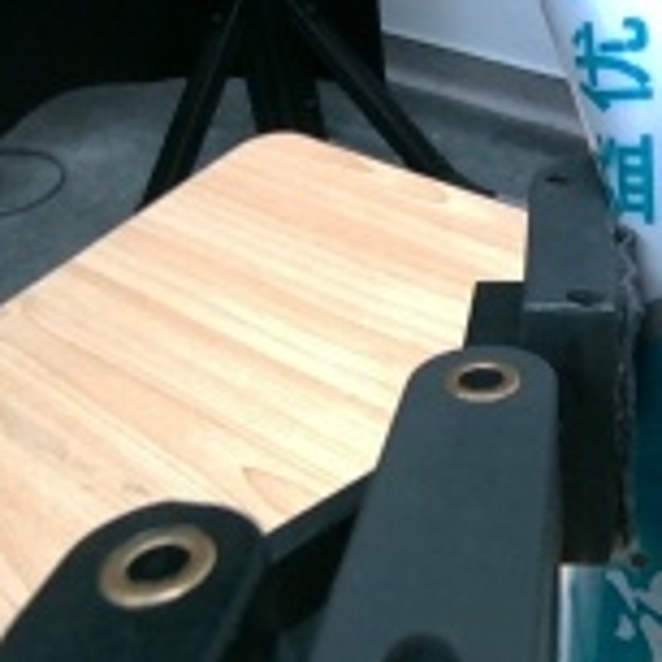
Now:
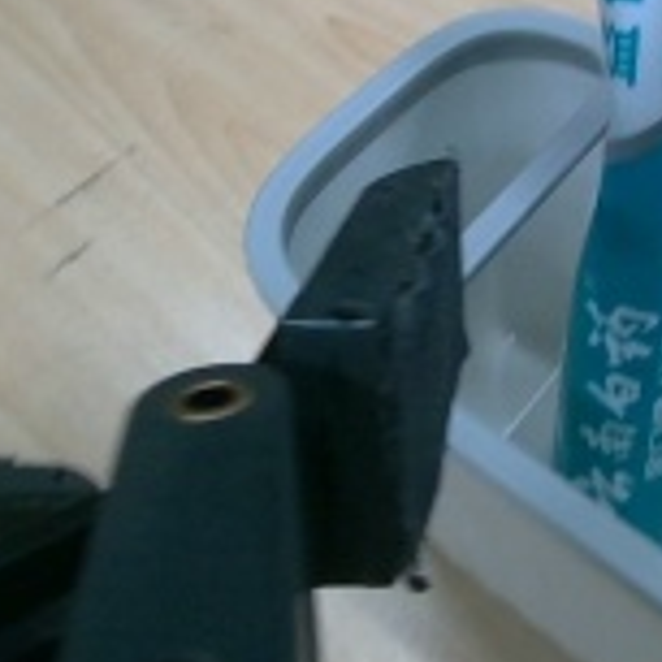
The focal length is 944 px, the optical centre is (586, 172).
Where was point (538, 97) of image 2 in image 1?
hidden
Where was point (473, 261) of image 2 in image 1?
out of view
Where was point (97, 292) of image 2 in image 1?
out of view
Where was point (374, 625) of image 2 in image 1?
out of view
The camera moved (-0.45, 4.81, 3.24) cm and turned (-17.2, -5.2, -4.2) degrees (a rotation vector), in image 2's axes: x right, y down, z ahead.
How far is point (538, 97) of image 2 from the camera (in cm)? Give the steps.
In image 1: hidden, so can't triangulate
Estimated depth ~ 18.5 cm
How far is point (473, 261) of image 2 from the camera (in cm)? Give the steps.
In image 1: out of view, so can't triangulate
Estimated depth ~ 14.0 cm
